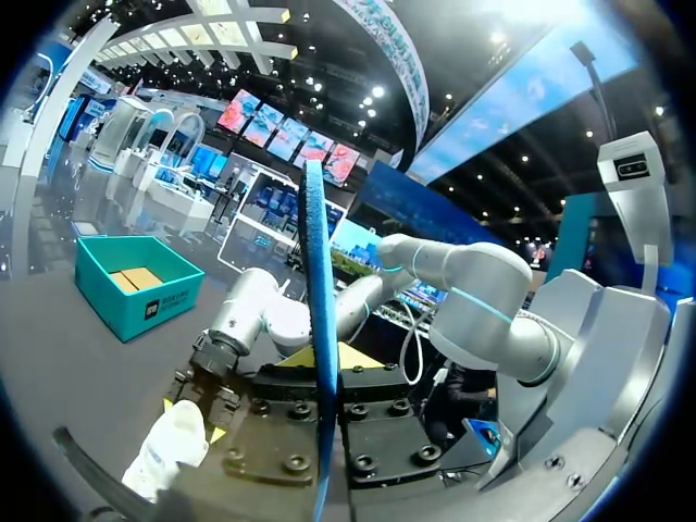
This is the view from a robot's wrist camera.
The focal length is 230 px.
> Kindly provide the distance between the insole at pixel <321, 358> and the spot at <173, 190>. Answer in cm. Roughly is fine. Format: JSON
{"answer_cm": 541}
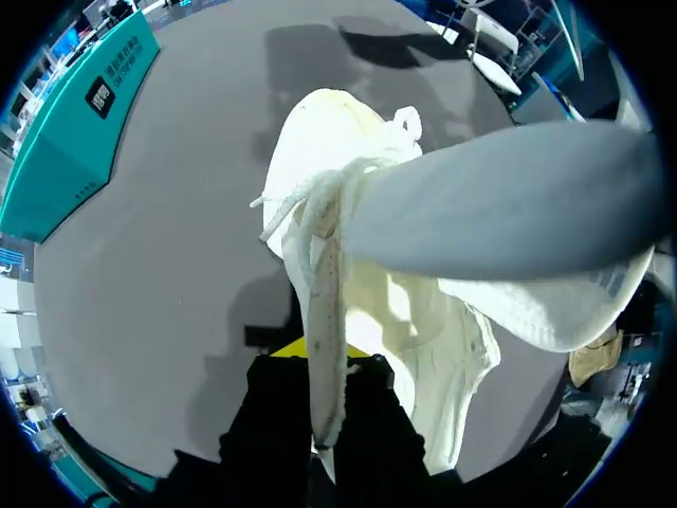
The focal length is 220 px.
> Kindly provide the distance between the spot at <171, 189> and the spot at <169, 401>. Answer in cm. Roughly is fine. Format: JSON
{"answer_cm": 21}
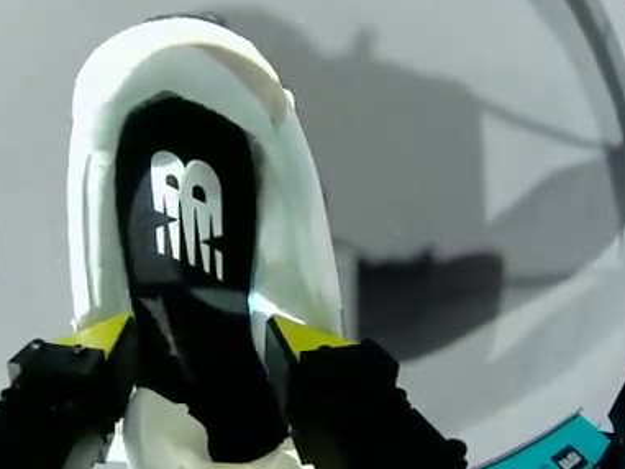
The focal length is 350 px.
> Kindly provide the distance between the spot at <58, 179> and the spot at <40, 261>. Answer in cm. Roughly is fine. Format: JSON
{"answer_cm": 6}
